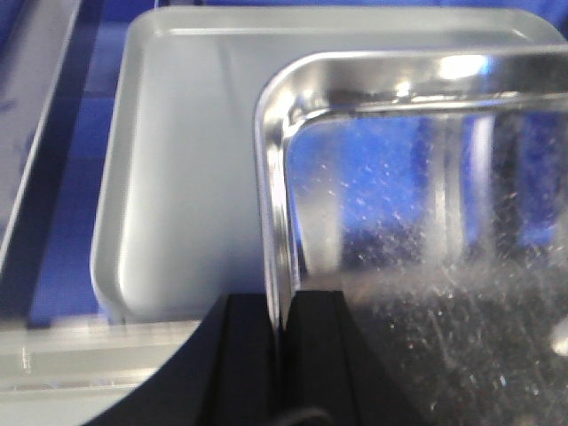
Q: please estimate depth for point (x=506, y=320)
Measure in centimetres.
A: 16.2 cm
Q: please estimate depth for point (x=351, y=354)
Measure in centimetres.
A: 8.1 cm
Q: please estimate depth for point (x=409, y=342)
Measure in centimetres.
A: 15.4 cm
Q: please estimate depth for point (x=553, y=51)
Measure in centimetres.
A: 21.1 cm
Q: please estimate depth for point (x=136, y=128)
Measure in centimetres.
A: 28.5 cm
